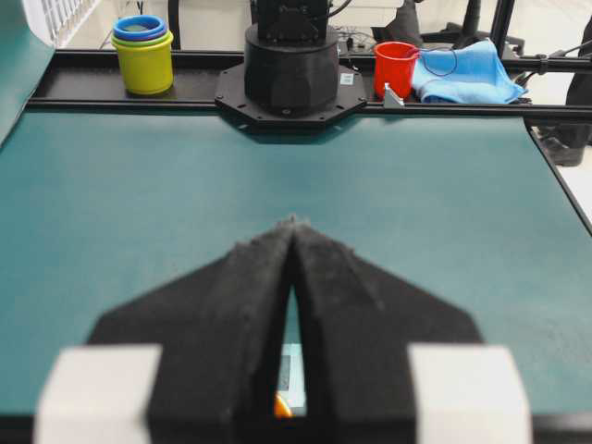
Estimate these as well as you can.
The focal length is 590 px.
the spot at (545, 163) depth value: 71.6 cm
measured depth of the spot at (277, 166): 69.6 cm
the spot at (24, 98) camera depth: 79.7 cm
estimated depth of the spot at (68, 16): 117.3 cm
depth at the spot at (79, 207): 62.3 cm
